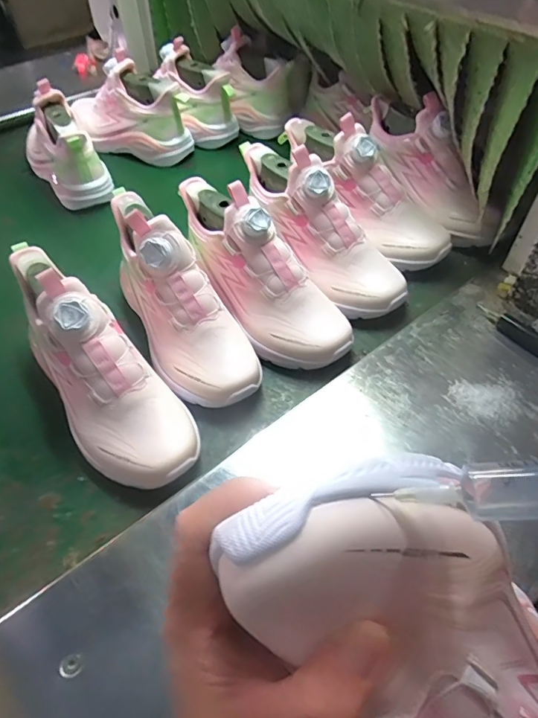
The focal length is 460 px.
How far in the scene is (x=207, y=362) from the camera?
457 millimetres

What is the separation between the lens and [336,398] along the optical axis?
447 millimetres

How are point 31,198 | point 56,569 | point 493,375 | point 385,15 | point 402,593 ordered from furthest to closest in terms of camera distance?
1. point 31,198
2. point 385,15
3. point 493,375
4. point 56,569
5. point 402,593

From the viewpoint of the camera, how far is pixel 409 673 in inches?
6.14

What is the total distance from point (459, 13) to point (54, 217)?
57.6 cm

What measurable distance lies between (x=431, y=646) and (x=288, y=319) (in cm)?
36.1

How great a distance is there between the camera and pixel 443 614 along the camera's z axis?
15.9cm

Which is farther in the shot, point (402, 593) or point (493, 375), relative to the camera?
point (493, 375)

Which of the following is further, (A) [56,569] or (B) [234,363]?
(B) [234,363]

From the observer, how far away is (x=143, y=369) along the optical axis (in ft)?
1.39

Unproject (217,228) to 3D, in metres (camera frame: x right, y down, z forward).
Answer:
(-0.056, -0.144, 0.504)

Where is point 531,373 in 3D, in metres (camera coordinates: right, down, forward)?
(0.262, 0.015, 0.459)

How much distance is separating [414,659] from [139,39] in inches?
40.47

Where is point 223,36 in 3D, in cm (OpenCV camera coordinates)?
(-7.6, -53.7, 76.6)

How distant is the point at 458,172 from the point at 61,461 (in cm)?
56.2

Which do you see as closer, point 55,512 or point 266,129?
point 55,512

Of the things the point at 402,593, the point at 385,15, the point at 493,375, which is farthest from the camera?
the point at 385,15

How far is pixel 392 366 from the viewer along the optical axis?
0.47 meters

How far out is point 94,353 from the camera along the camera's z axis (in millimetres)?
403

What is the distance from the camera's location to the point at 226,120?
75.8cm

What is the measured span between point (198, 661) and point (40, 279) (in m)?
0.33

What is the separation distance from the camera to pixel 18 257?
44.9 cm

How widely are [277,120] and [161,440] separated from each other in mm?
595
